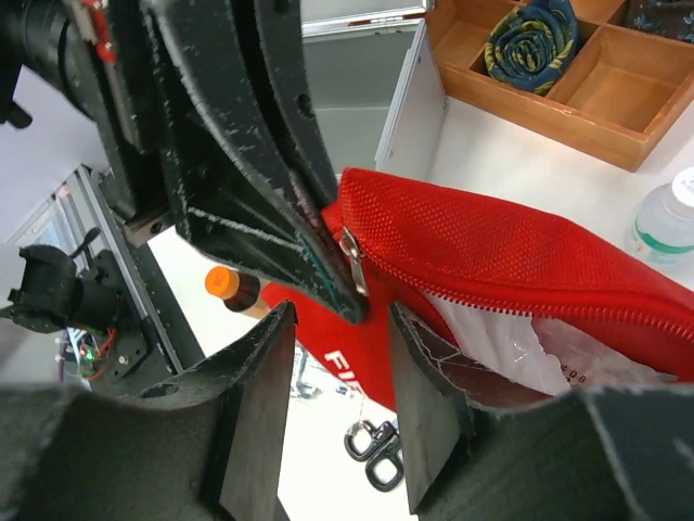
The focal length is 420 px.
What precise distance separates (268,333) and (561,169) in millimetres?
371

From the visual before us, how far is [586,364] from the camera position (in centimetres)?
17.3

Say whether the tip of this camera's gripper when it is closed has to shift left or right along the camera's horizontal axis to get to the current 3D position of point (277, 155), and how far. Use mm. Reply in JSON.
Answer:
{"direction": "left", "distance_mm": 22}

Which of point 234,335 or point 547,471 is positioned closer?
point 547,471

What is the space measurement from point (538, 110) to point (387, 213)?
0.33m

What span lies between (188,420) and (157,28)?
109 millimetres

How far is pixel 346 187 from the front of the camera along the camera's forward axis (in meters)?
0.12

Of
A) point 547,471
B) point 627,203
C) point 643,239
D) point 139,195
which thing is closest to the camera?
point 547,471

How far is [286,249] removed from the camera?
163mm

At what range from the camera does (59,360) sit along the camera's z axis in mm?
579

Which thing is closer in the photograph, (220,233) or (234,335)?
(220,233)

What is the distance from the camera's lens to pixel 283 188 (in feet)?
0.47

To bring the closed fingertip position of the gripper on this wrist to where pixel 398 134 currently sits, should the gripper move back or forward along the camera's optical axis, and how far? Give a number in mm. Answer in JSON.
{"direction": "forward", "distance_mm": 204}

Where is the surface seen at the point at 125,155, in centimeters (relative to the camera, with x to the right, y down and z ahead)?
(-7.7, -3.7, 14.6)

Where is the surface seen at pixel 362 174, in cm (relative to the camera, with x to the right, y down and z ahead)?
(0.5, -2.6, 12.4)

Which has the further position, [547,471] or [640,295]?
[640,295]

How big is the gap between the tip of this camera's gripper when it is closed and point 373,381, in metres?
0.05

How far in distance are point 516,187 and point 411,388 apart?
1.156 feet

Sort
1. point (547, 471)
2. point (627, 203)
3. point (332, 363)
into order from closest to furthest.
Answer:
point (547, 471) → point (332, 363) → point (627, 203)

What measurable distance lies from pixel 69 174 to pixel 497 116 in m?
0.70

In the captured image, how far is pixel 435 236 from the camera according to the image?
0.384ft

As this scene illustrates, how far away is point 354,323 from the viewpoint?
0.17 m

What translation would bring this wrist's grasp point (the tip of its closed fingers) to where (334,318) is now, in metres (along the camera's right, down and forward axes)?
(-0.003, 0.007, 0.026)

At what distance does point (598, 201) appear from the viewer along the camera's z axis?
368 mm

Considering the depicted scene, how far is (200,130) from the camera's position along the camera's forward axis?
0.469 feet

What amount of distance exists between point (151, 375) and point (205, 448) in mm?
515

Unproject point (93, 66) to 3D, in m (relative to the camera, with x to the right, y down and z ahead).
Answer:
(-0.073, -0.056, 0.121)
